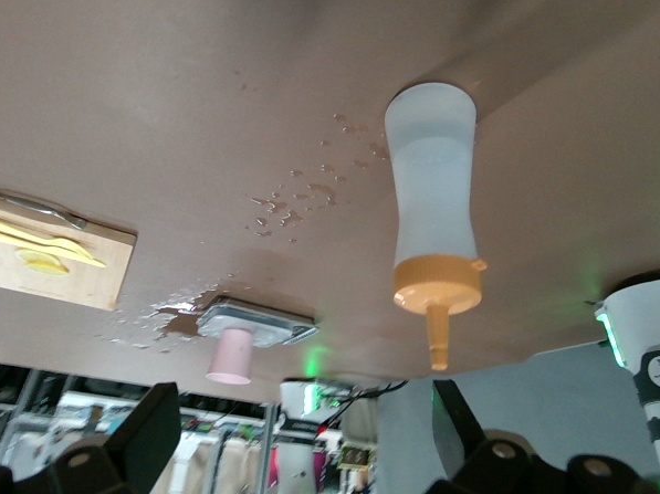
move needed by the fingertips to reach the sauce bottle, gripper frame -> right 77 mm, up 65 mm, forward 129 mm
